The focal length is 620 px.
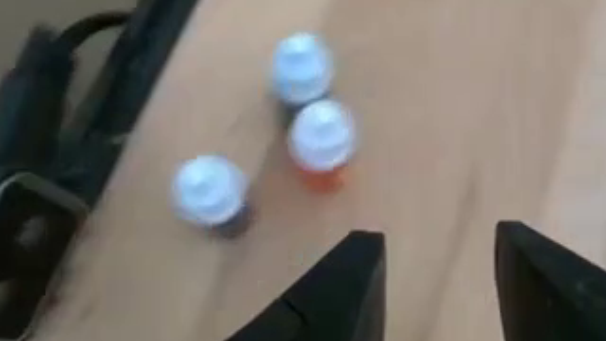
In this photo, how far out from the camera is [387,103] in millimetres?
210

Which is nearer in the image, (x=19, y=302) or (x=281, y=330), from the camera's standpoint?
(x=281, y=330)

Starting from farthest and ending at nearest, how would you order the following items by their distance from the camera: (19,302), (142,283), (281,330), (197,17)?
(197,17) > (142,283) > (19,302) > (281,330)

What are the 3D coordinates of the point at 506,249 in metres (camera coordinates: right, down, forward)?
(0.033, 0.013, 0.095)

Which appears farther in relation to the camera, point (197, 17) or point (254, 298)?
point (197, 17)

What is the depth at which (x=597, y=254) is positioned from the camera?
7.61 inches

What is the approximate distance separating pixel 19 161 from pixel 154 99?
0.199 feet

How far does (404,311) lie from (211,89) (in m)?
0.098

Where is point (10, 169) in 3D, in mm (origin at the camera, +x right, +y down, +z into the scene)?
(-70, -1, 158)

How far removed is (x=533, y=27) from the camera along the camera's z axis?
21.5 cm

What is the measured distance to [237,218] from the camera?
0.186 meters

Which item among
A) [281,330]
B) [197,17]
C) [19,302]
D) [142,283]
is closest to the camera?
[281,330]

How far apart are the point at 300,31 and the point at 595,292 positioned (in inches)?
6.45

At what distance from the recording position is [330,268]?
86 millimetres

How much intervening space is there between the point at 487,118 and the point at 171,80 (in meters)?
0.110

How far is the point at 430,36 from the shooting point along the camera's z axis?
21.6 cm

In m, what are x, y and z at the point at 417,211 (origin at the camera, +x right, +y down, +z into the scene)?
(0.038, 0.013, 0.200)

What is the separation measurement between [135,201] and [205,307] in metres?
0.041

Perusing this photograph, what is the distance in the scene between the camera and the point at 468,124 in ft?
0.679

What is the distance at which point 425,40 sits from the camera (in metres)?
0.216

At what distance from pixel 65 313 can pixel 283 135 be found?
8.6 centimetres

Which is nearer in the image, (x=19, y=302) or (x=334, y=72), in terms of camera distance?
(x=19, y=302)

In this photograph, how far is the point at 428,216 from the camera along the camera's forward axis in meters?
0.199
